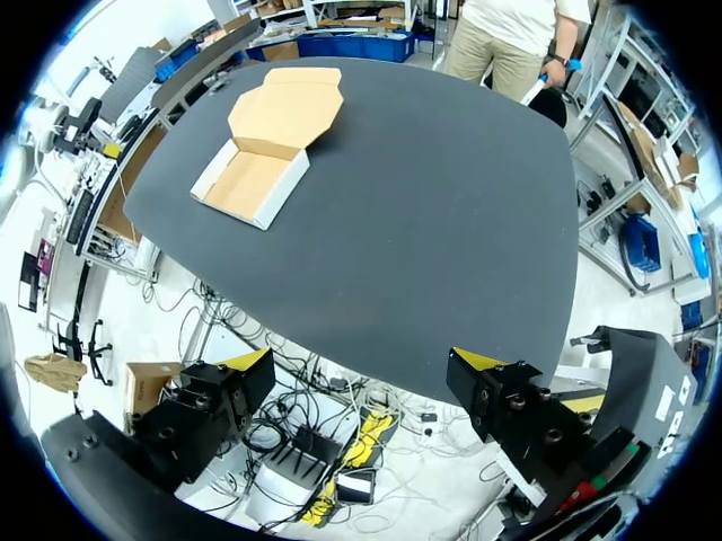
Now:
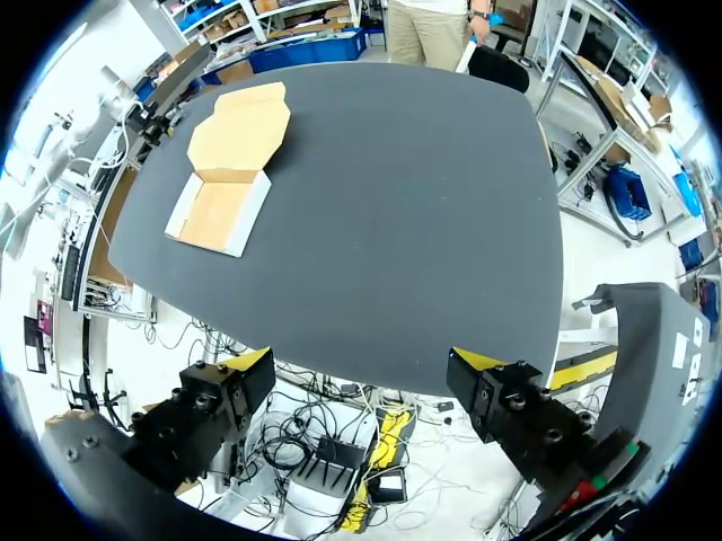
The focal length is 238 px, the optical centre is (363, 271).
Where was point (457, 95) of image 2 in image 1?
[505, 119]
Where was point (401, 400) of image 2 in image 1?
[386, 404]
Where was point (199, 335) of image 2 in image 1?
[197, 302]
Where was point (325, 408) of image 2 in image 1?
[310, 398]
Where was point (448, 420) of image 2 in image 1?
[428, 432]
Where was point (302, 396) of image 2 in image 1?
[290, 382]
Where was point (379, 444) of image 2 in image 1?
[357, 443]
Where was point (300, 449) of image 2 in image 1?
[277, 434]
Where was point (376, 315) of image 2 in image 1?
[394, 312]
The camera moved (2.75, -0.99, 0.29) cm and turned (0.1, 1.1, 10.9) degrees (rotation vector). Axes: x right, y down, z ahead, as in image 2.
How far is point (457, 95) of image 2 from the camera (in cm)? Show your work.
In image 1: (505, 119)
Lens distortion: too large to triangulate
Estimated depth ≈ 38.3 cm
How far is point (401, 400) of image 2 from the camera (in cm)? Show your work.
In image 1: (386, 404)
Lens distortion: too large to triangulate
Estimated depth ≈ 90.7 cm
